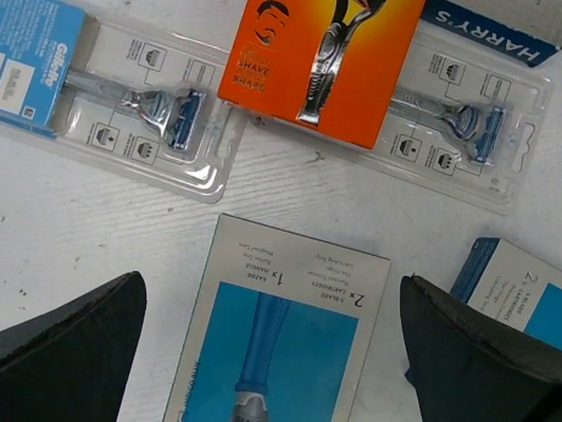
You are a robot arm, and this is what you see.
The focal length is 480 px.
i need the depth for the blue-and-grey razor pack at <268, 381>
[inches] 11.6 inches
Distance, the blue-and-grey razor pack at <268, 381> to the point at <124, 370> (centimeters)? 18.0 centimeters
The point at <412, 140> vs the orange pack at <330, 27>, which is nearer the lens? The orange pack at <330, 27>
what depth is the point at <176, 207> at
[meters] 0.329 meters
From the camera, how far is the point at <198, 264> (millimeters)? 328 millimeters
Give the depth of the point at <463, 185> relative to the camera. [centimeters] 33.6 centimeters
